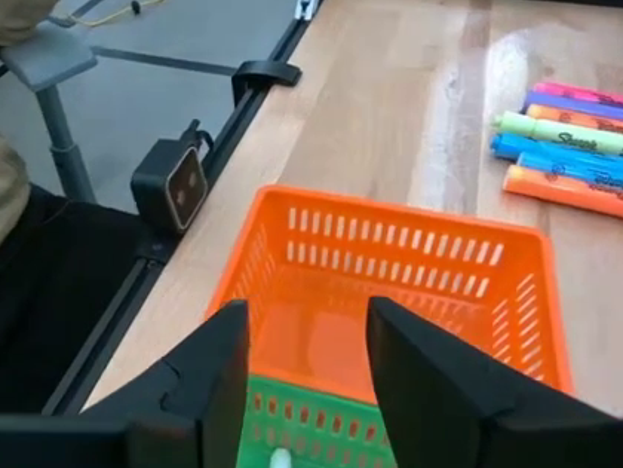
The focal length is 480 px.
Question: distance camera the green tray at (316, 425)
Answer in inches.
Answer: 8.2

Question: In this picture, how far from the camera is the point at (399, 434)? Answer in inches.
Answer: 3.4

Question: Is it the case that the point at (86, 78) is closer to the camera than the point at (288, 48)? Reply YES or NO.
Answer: NO

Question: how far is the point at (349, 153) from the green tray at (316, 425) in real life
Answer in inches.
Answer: 9.0

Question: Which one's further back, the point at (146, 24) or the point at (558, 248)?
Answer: point at (146, 24)

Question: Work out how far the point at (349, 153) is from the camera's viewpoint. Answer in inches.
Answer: 15.0

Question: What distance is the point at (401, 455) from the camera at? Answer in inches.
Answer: 3.4

